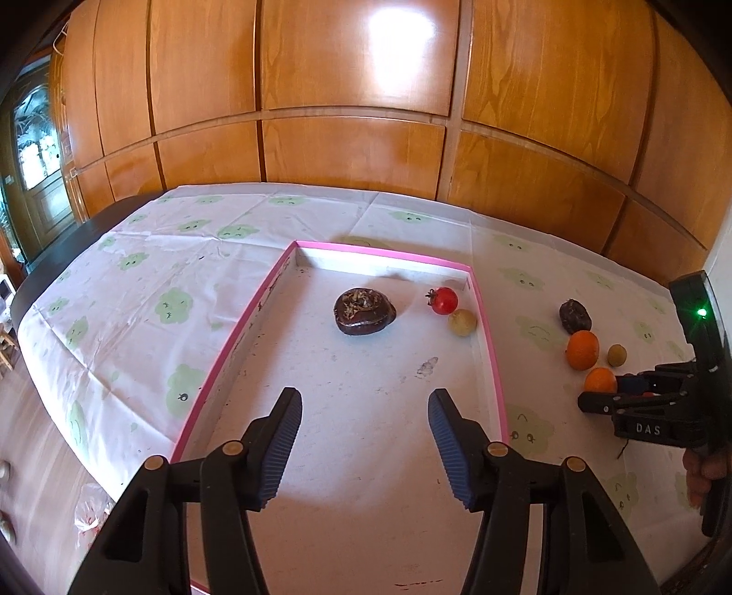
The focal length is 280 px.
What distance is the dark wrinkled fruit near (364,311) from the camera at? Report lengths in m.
0.216 metres, roughly.
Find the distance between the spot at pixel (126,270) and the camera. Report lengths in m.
About 0.302 metres from the camera.
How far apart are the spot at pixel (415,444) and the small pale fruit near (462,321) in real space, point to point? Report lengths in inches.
Around 4.4 inches.
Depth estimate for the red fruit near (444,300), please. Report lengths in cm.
It's about 24.1 centimetres away.
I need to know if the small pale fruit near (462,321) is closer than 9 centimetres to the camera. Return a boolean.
false
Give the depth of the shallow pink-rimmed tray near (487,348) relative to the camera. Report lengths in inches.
7.8 inches or so.
